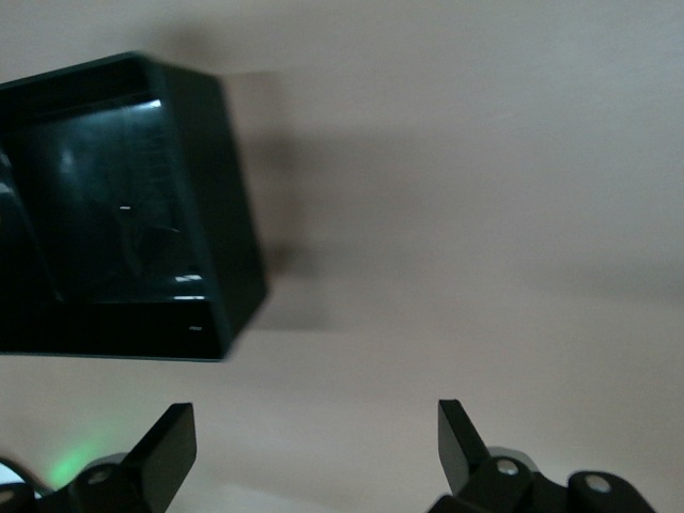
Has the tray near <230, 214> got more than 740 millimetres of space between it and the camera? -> no
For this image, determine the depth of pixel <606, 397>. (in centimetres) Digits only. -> 37
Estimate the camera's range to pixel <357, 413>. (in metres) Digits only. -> 0.46
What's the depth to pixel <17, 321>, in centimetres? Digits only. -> 44
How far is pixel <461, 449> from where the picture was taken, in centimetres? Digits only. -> 12
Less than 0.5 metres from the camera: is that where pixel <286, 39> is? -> yes
